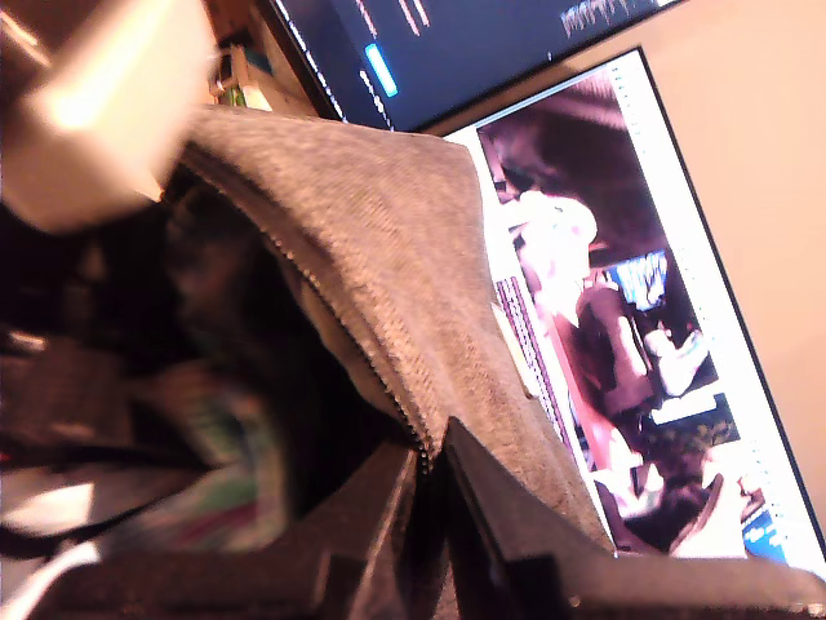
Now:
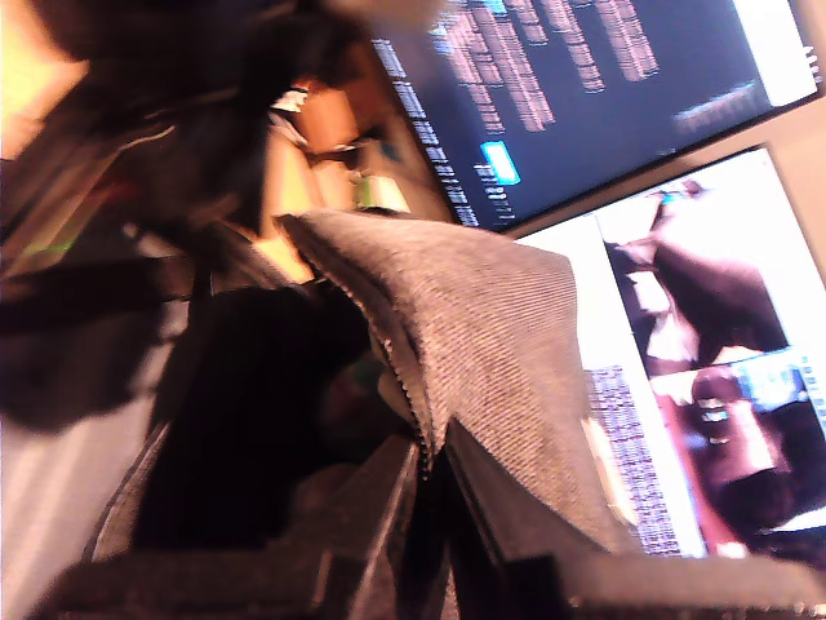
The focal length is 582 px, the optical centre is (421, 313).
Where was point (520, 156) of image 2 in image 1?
[397, 64]
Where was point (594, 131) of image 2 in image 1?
[473, 33]
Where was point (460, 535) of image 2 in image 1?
on the gripper
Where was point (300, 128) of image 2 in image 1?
hidden
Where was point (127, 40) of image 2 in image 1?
moved
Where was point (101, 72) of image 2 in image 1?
moved
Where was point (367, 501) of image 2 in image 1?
on the gripper
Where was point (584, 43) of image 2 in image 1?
out of view
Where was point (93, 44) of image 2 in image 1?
moved
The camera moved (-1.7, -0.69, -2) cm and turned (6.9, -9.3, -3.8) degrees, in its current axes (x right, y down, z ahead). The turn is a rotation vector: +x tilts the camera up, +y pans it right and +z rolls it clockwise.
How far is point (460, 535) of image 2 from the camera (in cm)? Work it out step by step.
In image 1: it moves with the camera, so can't triangulate
Depth by eye ≈ 10.3 cm
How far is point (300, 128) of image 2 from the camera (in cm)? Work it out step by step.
In image 1: hidden, so can't triangulate
Depth by eye ≈ 64.7 cm
